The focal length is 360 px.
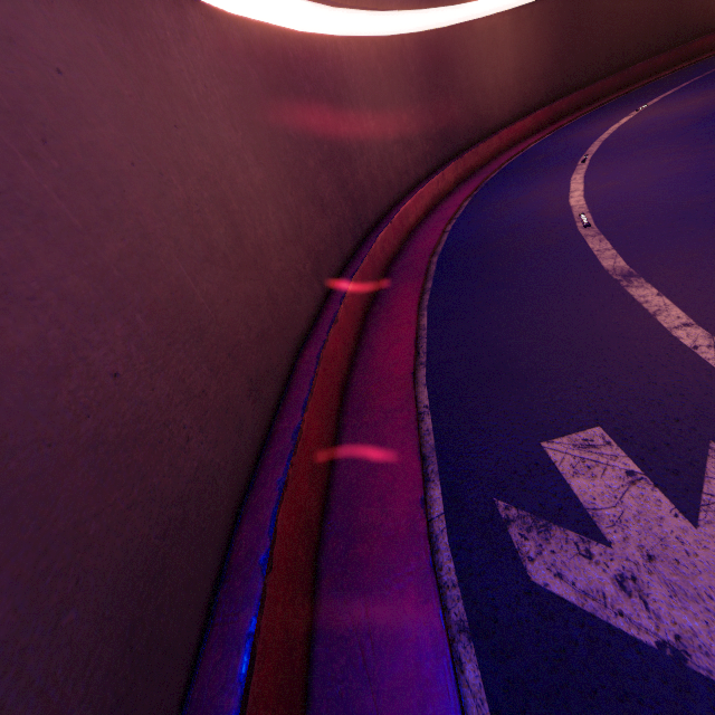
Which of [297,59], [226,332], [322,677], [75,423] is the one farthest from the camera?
[297,59]

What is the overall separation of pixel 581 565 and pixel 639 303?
19.6 feet

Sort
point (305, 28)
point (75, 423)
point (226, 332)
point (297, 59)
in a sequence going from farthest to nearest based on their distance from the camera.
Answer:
point (305, 28) > point (297, 59) > point (226, 332) > point (75, 423)

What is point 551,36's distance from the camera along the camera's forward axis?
26125 millimetres

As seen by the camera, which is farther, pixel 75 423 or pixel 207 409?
pixel 207 409

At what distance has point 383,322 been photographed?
10.4m

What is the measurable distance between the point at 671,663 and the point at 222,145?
917 cm

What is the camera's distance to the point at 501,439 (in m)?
5.96

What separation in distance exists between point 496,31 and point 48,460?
3199 centimetres

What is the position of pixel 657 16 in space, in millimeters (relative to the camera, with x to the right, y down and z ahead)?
(24254, -27596, 28906)

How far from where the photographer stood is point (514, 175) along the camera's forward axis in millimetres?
19438

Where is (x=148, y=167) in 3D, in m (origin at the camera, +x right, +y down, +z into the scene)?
(-2.69, -2.45, 4.59)

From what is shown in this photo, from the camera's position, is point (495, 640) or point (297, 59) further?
point (297, 59)

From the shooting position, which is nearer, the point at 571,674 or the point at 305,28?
the point at 571,674

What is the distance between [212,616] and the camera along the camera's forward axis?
12.1 feet

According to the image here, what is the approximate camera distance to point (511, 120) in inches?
1027

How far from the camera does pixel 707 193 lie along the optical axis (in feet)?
34.4

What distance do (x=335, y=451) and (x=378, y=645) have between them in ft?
10.4

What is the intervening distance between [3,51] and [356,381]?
6.97m

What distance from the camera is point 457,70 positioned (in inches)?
840

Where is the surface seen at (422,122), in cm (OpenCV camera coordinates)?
(349, -1256, 1909)

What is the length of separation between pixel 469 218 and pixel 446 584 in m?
15.2

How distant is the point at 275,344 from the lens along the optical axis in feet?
22.4
